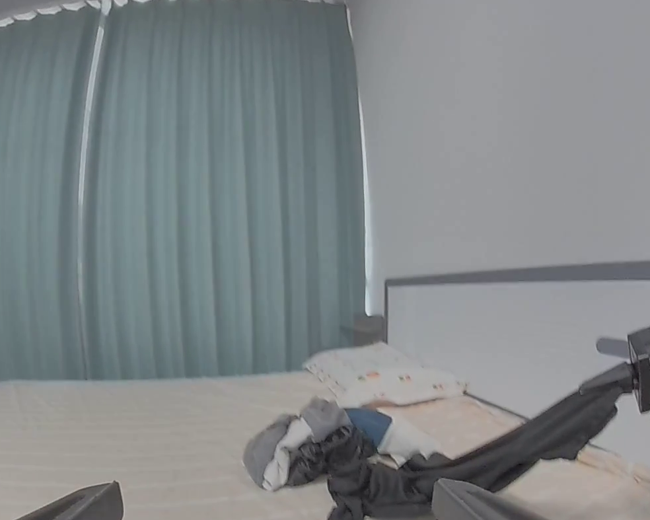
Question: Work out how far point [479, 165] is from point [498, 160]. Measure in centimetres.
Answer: 10.1cm

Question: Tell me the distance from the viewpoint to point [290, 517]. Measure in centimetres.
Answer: 48.8cm

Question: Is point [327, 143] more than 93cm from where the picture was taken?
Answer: yes

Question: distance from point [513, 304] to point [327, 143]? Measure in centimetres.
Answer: 155.2cm

